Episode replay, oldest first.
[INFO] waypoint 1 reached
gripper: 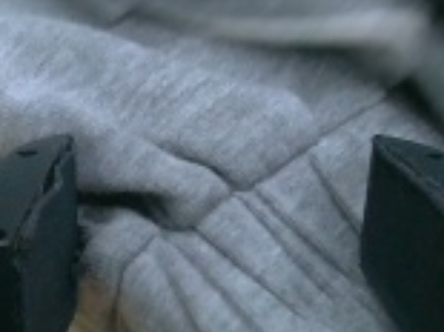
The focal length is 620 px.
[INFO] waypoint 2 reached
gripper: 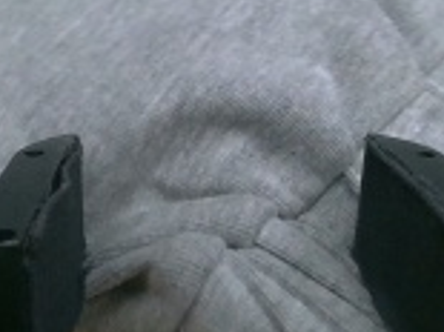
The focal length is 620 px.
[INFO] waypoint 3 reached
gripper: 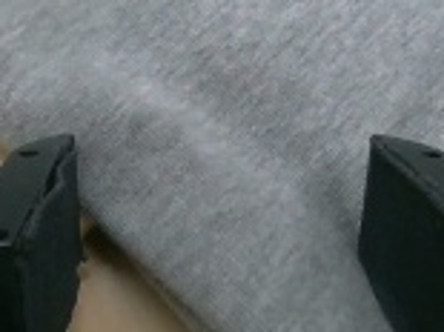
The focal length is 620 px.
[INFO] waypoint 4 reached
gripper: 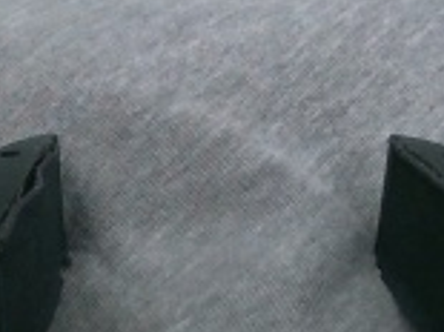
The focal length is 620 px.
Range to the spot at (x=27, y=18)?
108 millimetres.
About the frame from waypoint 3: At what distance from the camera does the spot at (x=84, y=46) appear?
About 109 millimetres.
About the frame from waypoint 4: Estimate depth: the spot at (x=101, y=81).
101 millimetres, roughly.
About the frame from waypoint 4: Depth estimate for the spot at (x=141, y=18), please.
It's 110 millimetres away.
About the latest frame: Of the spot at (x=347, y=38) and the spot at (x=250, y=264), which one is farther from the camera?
The farther one is the spot at (x=347, y=38).
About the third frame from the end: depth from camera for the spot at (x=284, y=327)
About 83 millimetres.
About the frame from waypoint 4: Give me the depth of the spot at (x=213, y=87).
I'd say 102 millimetres.
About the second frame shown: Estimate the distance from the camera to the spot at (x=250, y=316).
I'd say 83 millimetres.
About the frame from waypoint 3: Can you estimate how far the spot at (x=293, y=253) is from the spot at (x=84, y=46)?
Around 51 millimetres, point to point.
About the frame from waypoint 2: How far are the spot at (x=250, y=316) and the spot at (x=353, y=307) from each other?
It comes to 15 millimetres.
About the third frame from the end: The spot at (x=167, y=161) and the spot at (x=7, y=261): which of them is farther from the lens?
The spot at (x=167, y=161), by depth.
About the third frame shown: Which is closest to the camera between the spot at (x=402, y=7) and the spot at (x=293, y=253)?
Closer: the spot at (x=293, y=253)
